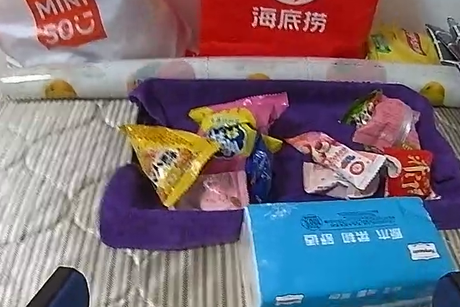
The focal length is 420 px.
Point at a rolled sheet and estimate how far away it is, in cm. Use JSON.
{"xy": [91, 84], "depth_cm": 47.5}
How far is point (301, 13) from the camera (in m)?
0.511
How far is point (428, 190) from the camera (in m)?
0.383
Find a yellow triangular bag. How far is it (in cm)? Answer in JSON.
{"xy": [169, 162], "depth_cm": 35.3}
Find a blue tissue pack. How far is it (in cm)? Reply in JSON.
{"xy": [341, 260], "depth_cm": 28.7}
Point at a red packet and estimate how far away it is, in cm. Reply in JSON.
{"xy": [412, 172], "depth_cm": 37.7}
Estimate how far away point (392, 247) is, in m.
0.299
